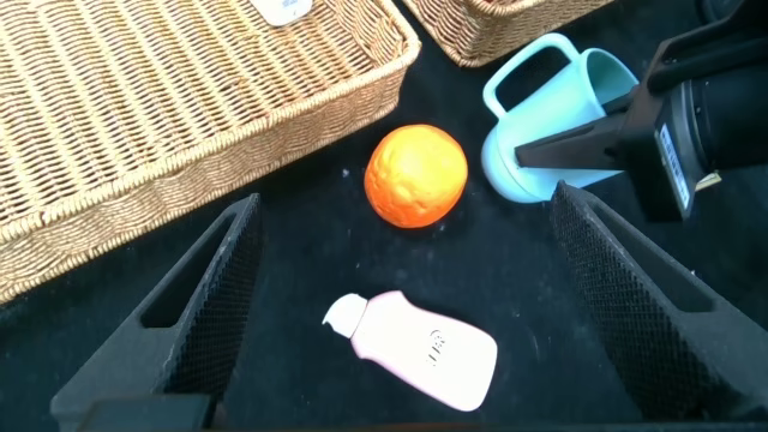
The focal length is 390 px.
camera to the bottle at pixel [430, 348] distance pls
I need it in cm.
25.2cm.
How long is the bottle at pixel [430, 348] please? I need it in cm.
11.4cm.
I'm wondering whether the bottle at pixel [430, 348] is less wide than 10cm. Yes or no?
Yes.
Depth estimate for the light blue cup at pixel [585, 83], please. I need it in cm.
22.5cm.
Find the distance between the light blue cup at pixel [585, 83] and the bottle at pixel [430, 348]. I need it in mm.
188mm.
